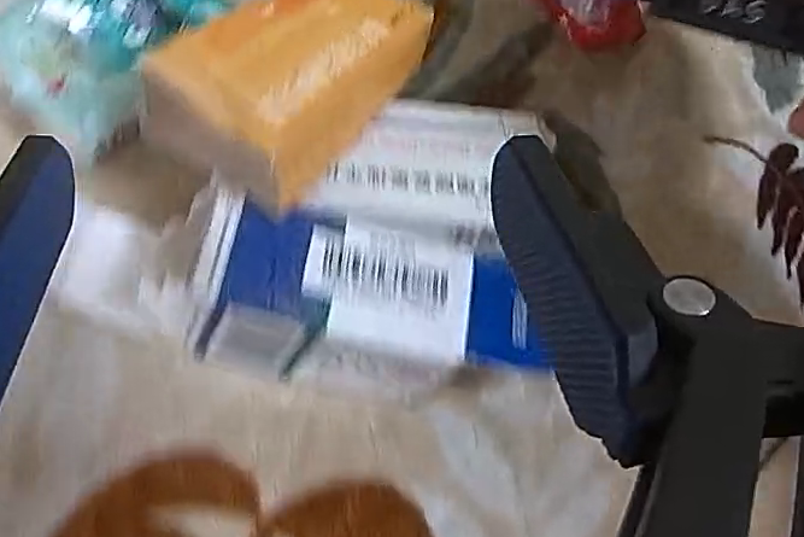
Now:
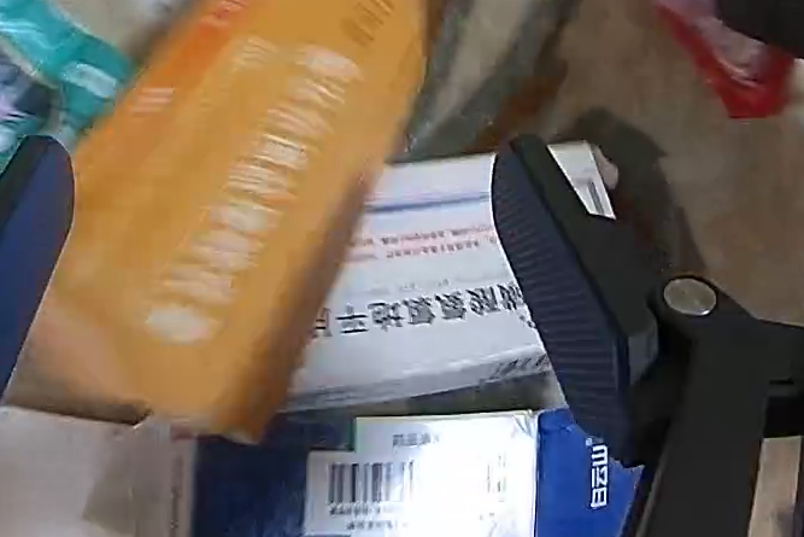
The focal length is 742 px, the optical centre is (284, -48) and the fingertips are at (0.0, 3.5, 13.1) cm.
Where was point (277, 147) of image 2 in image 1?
[332, 59]
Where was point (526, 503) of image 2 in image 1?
[461, 317]
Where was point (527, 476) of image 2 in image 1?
[463, 294]
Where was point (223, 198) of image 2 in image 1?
[298, 71]
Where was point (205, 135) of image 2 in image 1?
[290, 38]
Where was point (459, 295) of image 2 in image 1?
[429, 178]
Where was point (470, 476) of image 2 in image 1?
[422, 280]
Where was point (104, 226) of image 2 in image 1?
[231, 55]
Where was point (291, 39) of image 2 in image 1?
out of view
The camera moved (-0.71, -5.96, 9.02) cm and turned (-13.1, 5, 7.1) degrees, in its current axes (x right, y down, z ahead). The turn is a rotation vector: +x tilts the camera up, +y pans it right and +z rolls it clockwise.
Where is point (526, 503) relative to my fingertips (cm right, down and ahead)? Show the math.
In image 1: (461, 317)
Lens distortion: too large to triangulate
Depth by eye ≈ 11.1 cm
Right of the camera ≈ 4.8 cm
Down from the camera ≈ 10.9 cm
From the fingertips = (right, down, depth) - fingertips = (4.8, 10.9, 11.1) - (0.0, 3.5, 13.1) = (4.8, 7.4, -2.0) cm
Would the fingertips close on that exact spot? no
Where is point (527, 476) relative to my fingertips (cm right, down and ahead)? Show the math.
In image 1: (463, 294)
Lens distortion: too large to triangulate
Depth by eye ≈ 11.4 cm
Right of the camera ≈ 4.8 cm
Down from the camera ≈ 10.3 cm
From the fingertips = (right, down, depth) - fingertips = (4.8, 10.3, 11.4) - (0.0, 3.5, 13.1) = (4.8, 6.8, -1.7) cm
Would the fingertips close on that exact spot? no
